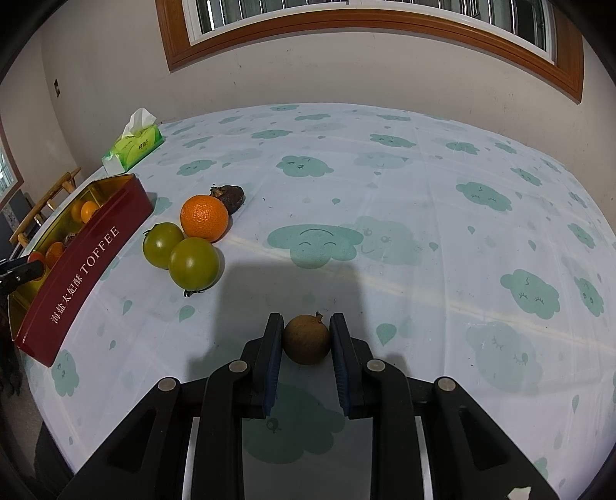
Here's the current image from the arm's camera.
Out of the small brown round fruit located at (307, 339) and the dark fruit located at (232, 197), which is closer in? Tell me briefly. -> Going with the small brown round fruit.
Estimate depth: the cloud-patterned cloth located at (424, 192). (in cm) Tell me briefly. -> Roughly 20.1cm.
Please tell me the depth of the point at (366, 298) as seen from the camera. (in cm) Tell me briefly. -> 13.8cm.
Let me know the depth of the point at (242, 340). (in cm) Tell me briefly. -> 12.8cm, roughly.
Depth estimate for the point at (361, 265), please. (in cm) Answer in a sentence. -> It's about 15.5cm away.
